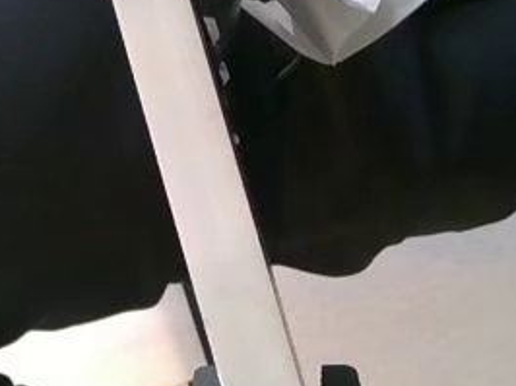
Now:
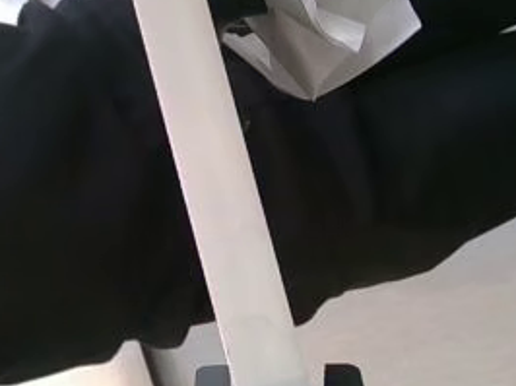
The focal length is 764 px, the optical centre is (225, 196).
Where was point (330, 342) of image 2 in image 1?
[380, 310]
